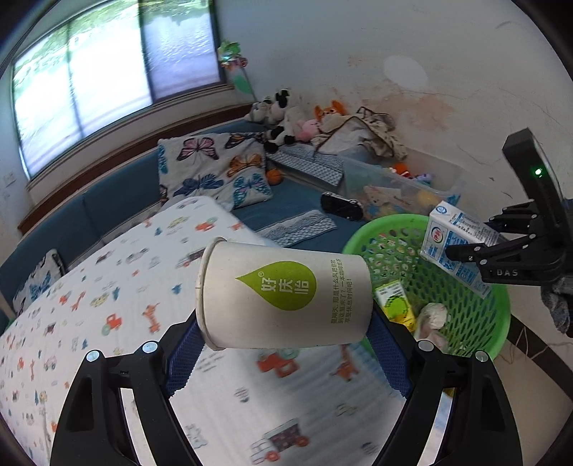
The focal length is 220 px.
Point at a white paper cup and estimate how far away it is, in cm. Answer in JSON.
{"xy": [259, 296], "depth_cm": 9.3}
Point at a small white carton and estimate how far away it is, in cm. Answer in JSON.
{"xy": [450, 227], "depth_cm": 18.2}
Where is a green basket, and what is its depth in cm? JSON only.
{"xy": [389, 243], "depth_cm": 34.8}
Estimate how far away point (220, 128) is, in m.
1.129
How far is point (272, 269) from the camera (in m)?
0.100
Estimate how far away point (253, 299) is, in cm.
9.2
